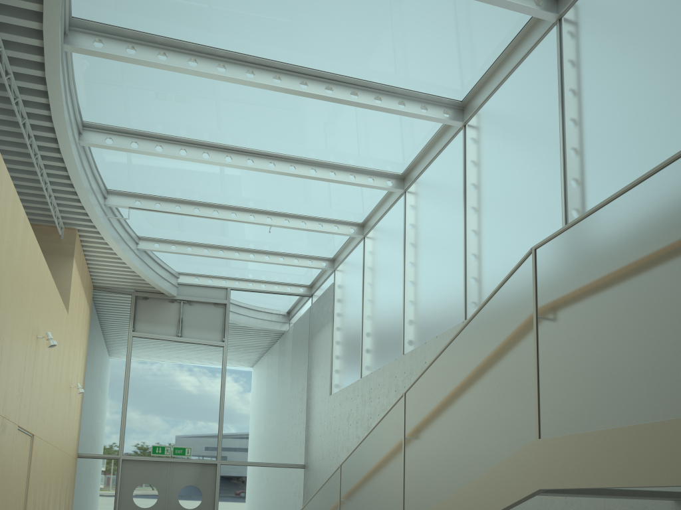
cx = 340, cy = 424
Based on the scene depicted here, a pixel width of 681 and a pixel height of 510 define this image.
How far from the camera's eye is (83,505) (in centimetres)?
1124

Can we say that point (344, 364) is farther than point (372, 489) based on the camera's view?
Yes

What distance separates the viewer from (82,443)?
37.3 feet

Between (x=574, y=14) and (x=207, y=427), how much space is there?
31.0ft

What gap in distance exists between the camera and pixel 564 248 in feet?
8.89

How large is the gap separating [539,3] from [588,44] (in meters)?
0.81

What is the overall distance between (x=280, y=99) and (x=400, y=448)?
4.88 m

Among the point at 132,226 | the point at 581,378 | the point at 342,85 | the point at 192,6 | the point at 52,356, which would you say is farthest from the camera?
the point at 132,226

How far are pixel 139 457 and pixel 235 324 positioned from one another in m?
3.59

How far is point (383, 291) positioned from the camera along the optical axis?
912cm

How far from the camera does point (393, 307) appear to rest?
868 cm

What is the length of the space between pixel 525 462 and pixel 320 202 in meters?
7.63

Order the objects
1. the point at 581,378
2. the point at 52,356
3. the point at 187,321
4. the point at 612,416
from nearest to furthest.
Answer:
the point at 612,416 → the point at 581,378 → the point at 52,356 → the point at 187,321

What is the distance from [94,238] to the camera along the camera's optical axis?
30.9 feet

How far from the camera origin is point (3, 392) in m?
5.34

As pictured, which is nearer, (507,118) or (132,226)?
(507,118)

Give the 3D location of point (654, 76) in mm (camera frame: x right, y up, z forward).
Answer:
(2361, 2613, 4246)

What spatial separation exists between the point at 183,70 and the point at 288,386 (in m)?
7.62

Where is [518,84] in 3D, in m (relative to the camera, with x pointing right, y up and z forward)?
(1.87, 3.57, 5.93)

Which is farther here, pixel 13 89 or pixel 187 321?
pixel 187 321

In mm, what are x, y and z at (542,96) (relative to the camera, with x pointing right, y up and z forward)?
(1975, 3208, 5530)

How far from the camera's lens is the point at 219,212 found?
9.35m

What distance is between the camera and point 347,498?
211 inches
